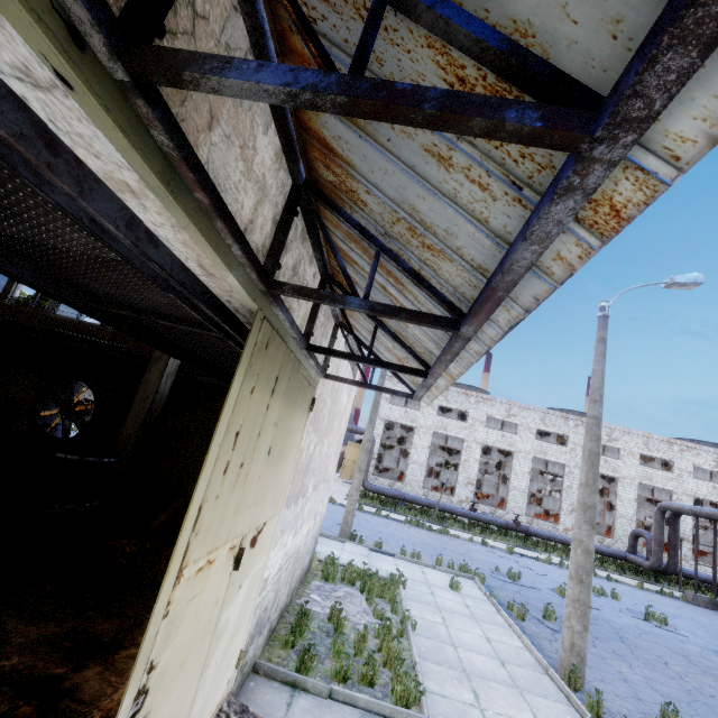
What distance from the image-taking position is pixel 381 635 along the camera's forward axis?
6809 millimetres

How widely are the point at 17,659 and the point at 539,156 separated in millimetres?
6565

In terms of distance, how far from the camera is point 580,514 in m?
8.45

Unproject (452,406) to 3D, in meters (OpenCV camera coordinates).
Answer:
(8.76, 4.46, 33.56)

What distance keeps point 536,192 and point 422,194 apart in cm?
64

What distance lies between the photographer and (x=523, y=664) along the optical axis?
25.8 feet

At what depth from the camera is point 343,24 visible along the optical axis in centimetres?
140

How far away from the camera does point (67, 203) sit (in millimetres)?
1711

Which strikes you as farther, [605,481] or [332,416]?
[605,481]

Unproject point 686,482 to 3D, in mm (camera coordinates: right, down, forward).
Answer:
(28310, 10732, 31078)

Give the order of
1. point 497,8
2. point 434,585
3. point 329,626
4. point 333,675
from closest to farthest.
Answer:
point 497,8 → point 333,675 → point 329,626 → point 434,585

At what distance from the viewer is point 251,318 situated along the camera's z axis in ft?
9.43

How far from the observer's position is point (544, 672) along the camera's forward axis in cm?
775

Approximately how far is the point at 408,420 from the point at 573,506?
15.7 metres

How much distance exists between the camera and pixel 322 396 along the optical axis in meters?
5.94

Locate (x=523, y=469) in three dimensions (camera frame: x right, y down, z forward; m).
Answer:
(14.61, 9.82, 31.91)

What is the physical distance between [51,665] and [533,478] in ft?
177

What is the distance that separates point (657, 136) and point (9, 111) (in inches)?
78.8

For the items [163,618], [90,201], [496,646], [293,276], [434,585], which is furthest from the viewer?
[434,585]

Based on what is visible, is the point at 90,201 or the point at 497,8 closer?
the point at 497,8

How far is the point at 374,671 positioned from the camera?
577 centimetres

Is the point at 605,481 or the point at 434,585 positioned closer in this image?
the point at 434,585

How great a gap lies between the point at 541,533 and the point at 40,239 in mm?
31762
